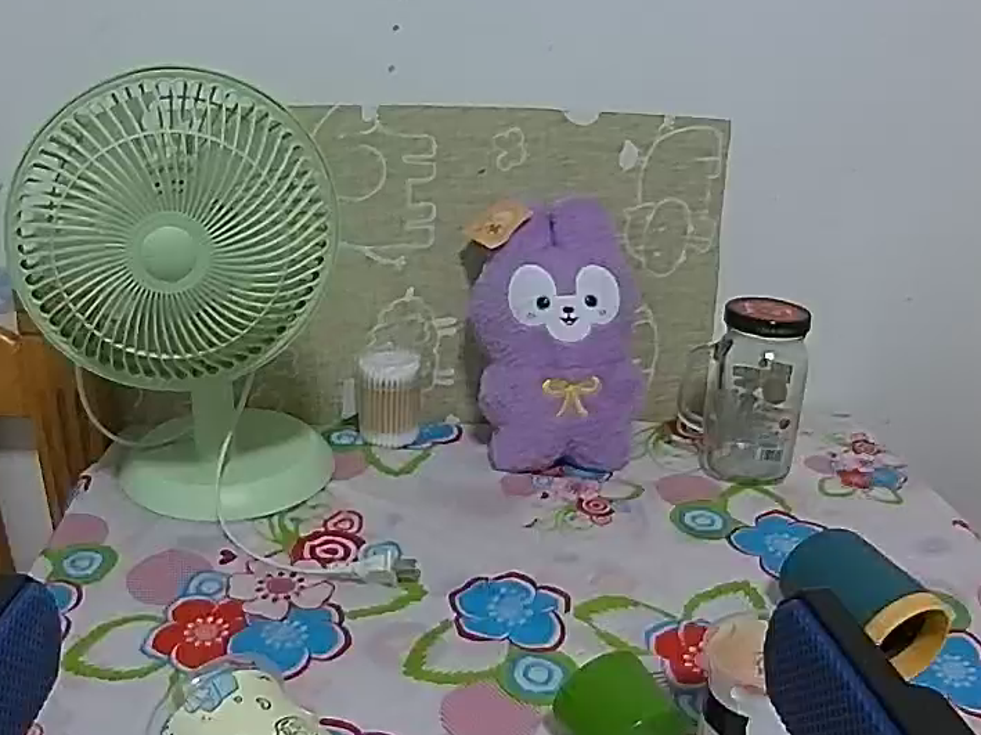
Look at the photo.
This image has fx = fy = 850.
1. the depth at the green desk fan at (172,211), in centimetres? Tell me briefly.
From the lens, the green desk fan at (172,211) is about 50.3 cm away.
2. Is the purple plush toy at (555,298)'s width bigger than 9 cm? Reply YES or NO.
YES
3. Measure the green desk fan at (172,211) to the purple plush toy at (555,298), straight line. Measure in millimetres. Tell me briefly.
The green desk fan at (172,211) and the purple plush toy at (555,298) are 315 mm apart.
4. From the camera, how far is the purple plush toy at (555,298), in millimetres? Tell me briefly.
Along the camera's viewing axis, the purple plush toy at (555,298) is 673 mm out.
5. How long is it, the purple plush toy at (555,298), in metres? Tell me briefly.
Measured end to end, the purple plush toy at (555,298) is approximately 0.209 m.
